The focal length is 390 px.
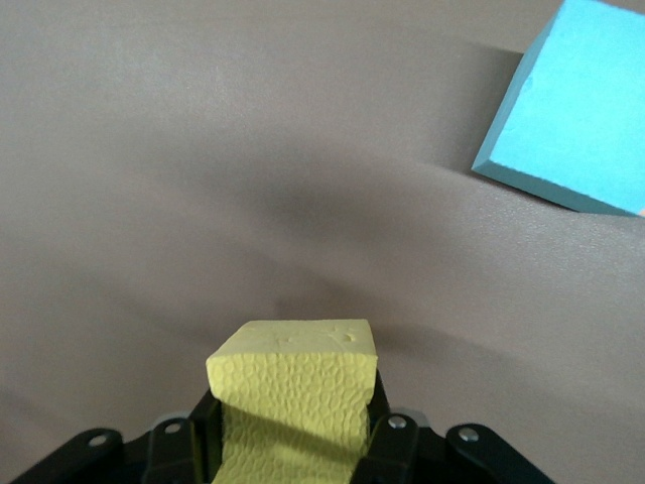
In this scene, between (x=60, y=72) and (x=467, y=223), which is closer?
(x=467, y=223)

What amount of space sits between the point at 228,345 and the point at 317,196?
11.5 cm

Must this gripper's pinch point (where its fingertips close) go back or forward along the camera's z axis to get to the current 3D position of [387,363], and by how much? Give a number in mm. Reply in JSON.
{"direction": "forward", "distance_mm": 63}

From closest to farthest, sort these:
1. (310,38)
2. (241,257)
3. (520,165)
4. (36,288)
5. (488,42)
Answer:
(520,165) < (488,42) < (310,38) < (241,257) < (36,288)

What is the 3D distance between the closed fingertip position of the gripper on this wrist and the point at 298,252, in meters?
0.089

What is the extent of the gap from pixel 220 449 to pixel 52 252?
239 mm

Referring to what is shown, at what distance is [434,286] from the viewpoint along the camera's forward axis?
0.706 feet

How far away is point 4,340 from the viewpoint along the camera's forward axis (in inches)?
12.24

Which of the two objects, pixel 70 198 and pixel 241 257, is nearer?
pixel 241 257

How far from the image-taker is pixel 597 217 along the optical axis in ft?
0.625

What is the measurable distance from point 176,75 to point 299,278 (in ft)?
0.491

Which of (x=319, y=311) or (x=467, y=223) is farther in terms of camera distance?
(x=319, y=311)

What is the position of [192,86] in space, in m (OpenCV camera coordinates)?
(-0.082, -0.098, 0.242)

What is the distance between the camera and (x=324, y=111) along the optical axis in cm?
22.1

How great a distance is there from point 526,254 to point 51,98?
1.063 feet

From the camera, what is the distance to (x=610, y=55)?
0.136m

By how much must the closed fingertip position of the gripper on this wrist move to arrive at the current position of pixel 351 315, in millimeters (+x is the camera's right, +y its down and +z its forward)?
(26, -18, 66)

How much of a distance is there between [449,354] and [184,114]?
0.707 ft

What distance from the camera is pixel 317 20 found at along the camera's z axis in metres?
0.217

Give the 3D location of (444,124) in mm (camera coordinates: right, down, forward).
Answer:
(63, -63, 205)

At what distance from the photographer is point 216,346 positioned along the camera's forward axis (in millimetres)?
257

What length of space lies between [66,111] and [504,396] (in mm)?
335

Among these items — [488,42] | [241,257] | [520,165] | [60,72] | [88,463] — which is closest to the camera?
[88,463]

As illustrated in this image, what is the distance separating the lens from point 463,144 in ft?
0.668

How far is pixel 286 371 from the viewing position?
0.414 ft

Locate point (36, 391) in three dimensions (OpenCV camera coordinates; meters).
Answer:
(-0.229, 0.118, 0.307)

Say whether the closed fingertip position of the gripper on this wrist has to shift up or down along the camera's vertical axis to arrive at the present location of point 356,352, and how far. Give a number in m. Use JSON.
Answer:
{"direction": "up", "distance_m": 0.025}
